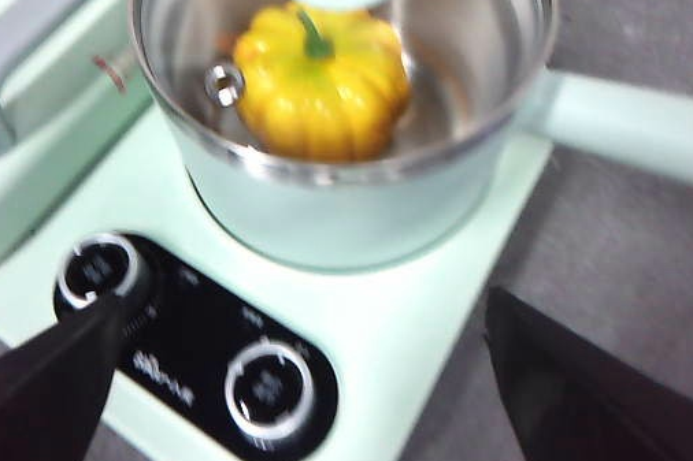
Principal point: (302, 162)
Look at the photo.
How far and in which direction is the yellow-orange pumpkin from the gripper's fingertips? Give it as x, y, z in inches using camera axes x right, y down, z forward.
(0.4, -2.4, 5.4)
